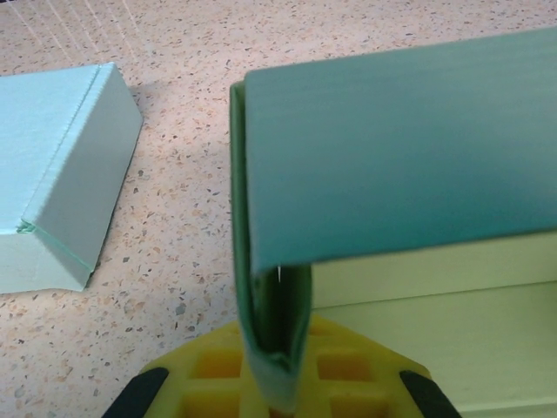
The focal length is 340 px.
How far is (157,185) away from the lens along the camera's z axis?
0.588 feet

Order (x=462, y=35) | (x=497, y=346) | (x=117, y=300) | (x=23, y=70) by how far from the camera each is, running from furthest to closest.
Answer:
(x=23, y=70) > (x=462, y=35) > (x=117, y=300) > (x=497, y=346)

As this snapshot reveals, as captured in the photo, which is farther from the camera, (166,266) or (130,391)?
(166,266)

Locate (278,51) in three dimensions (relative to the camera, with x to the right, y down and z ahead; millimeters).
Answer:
(0, -108, 233)

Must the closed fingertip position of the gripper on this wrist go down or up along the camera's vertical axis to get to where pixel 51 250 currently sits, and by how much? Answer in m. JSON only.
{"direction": "up", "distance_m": 0.018}

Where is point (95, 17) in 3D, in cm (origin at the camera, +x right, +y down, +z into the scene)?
(-16.2, -16.9, 29.7)

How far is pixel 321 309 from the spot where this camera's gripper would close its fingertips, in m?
0.037

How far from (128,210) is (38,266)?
0.159ft

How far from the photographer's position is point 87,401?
0.125 m

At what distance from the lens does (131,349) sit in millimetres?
134

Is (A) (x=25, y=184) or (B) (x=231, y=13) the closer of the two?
(A) (x=25, y=184)

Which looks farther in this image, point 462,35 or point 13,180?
point 462,35

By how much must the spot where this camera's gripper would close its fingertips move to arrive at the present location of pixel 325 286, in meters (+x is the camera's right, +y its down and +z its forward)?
(0.014, -0.009, 0.018)

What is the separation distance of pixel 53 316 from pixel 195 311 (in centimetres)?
6.4

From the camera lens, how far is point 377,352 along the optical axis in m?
0.069

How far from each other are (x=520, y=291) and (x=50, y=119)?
208 mm

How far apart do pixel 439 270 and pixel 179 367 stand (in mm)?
83

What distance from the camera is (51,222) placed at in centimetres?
12.7

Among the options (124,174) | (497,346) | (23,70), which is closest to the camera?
(497,346)

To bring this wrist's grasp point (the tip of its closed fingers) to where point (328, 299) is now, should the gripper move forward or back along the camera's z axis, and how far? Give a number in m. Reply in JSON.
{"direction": "forward", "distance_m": 0.028}

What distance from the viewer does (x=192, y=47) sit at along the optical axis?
9.84 inches

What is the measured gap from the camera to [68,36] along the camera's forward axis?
0.935ft

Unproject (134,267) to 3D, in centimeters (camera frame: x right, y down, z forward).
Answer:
(-6.6, 2.7, 15.4)

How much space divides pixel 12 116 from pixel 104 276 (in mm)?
87

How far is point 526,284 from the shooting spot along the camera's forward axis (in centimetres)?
12.5

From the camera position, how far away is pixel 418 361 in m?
0.117
